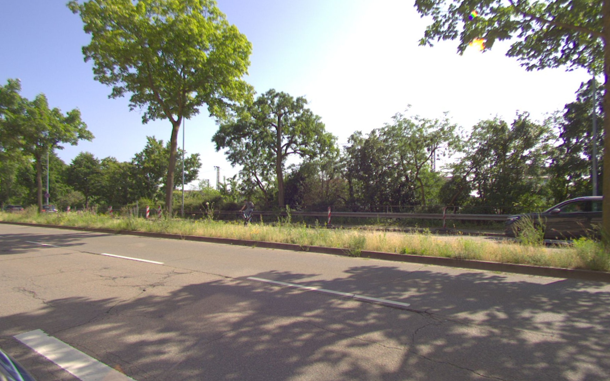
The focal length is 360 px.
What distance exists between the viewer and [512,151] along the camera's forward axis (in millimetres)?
22522

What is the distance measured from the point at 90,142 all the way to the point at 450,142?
25.2 meters

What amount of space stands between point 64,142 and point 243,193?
1391 centimetres

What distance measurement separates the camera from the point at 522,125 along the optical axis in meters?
20.1

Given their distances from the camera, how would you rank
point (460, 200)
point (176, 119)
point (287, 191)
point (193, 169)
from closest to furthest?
point (176, 119) < point (460, 200) < point (287, 191) < point (193, 169)

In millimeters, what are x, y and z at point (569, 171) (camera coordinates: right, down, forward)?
(14062, -999, 19224)

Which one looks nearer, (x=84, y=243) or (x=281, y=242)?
(x=281, y=242)

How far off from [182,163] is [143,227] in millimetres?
24839

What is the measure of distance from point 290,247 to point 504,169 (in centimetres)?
1507

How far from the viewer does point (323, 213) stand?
84.8 ft

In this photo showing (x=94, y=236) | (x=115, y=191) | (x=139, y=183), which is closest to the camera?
(x=94, y=236)

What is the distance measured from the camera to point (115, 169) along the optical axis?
162ft

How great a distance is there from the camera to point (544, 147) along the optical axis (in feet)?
66.9

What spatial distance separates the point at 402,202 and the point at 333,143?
7.15 m

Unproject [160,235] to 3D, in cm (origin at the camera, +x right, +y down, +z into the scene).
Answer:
(-561, 171, 1388)

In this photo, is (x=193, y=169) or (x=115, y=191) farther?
(x=115, y=191)

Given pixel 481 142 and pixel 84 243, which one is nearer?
pixel 84 243

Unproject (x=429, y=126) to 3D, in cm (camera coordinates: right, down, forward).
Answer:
(727, -361, 2114)

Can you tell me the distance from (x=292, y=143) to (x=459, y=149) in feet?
39.8

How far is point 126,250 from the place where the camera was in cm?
1056

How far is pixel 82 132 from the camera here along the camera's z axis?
26130mm

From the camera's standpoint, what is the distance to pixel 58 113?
86.7 feet

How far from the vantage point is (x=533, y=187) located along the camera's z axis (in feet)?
63.8
